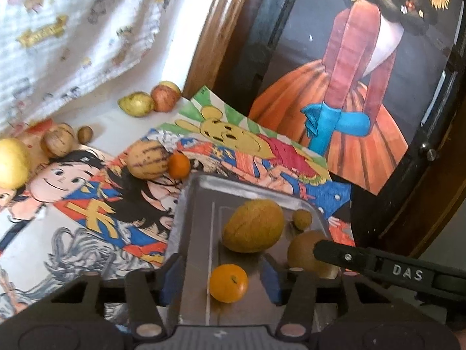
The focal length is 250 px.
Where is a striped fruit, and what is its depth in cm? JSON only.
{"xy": [148, 158], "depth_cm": 26.9}
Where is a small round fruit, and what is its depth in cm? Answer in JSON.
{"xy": [229, 279], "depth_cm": 18.3}
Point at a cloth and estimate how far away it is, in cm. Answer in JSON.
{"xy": [41, 37], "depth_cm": 16.7}
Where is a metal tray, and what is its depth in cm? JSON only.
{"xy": [208, 198], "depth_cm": 30.7}
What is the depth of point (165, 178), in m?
0.312
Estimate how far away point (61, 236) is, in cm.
17.9
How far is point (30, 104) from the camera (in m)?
0.214
